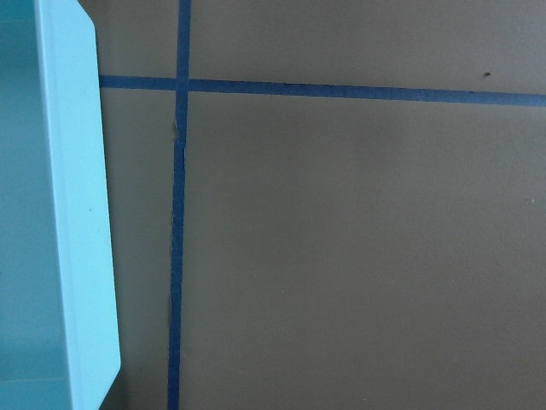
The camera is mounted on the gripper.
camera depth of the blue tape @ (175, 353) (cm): 34.4
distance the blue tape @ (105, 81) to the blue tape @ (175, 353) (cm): 23.9
